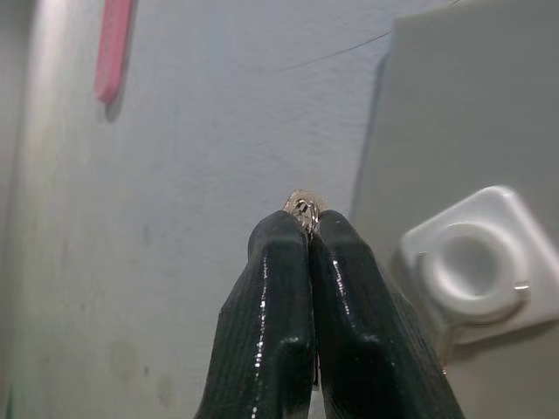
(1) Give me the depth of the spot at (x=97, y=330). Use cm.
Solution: I'd estimate 43.4cm.
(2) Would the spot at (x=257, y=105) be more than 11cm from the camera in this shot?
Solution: yes
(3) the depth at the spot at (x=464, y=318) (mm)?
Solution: 115mm, roughly.
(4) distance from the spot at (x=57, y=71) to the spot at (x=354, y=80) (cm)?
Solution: I'd say 89.1cm.
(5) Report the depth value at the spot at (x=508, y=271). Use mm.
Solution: Maybe 105mm.
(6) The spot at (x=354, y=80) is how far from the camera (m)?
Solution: 0.170m, roughly.
